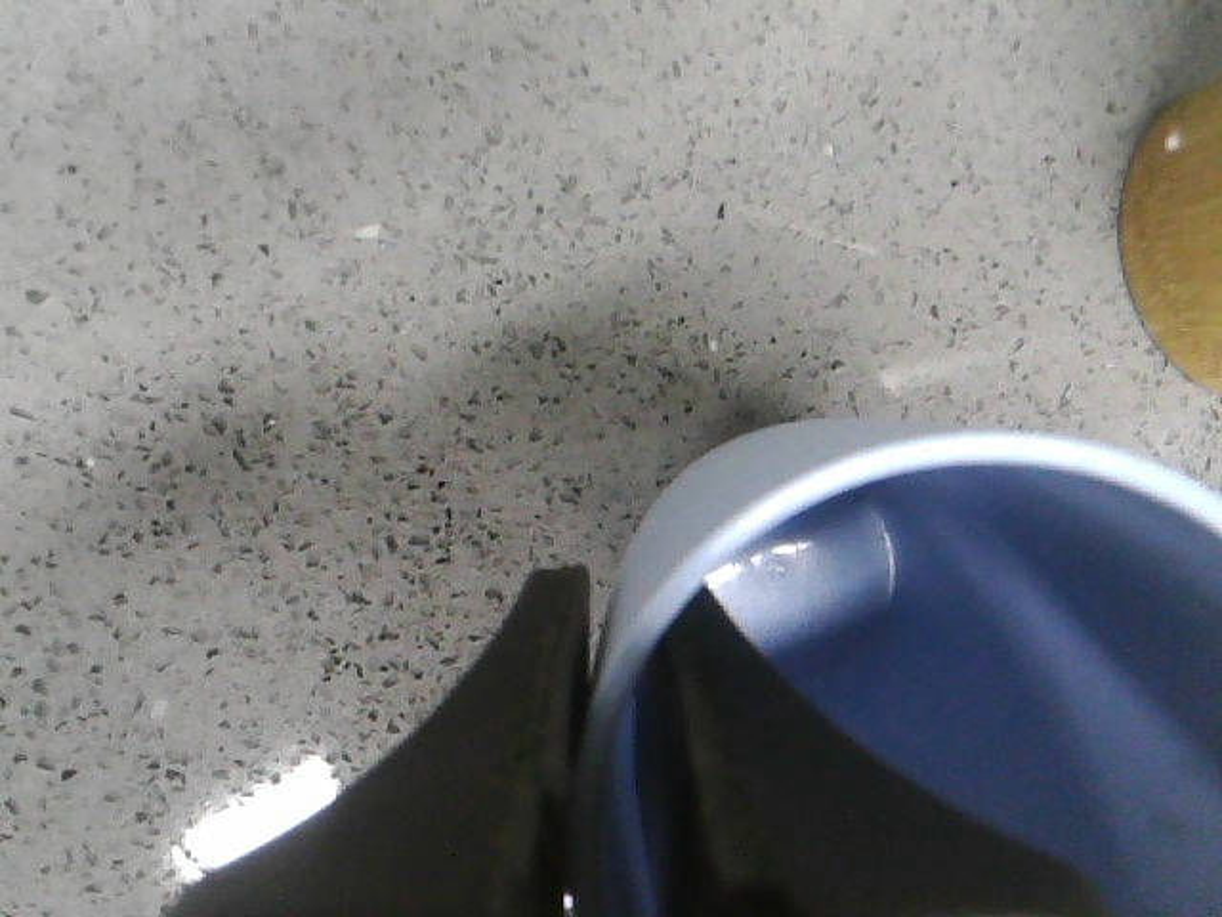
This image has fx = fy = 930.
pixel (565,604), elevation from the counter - 82 mm
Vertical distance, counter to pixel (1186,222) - 18 mm
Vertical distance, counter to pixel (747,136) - 0 mm
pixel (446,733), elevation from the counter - 107 mm
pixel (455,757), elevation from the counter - 112 mm
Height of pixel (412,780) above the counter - 115 mm
